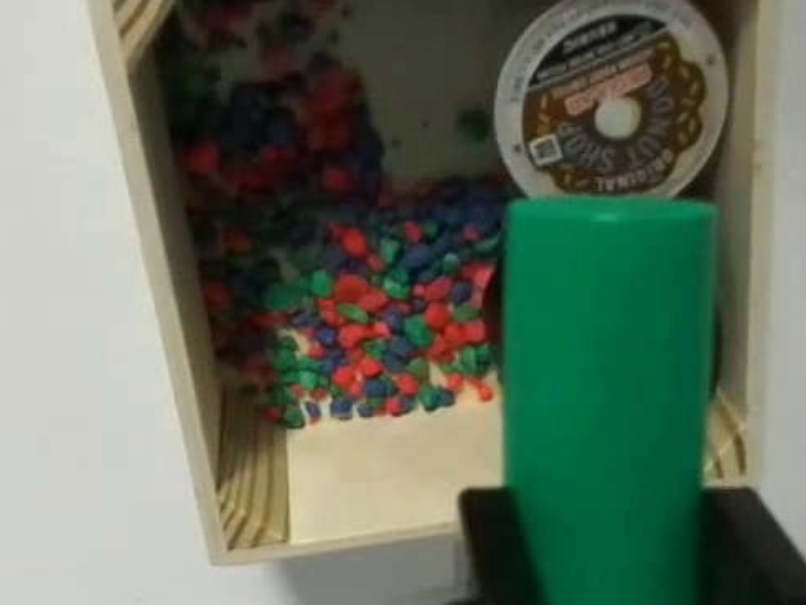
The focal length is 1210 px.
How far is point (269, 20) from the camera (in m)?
0.286
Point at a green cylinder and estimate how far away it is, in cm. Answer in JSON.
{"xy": [609, 307], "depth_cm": 15.6}
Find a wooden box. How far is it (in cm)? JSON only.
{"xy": [337, 485], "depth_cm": 30.6}
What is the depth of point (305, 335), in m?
0.323
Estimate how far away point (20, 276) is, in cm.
31.1
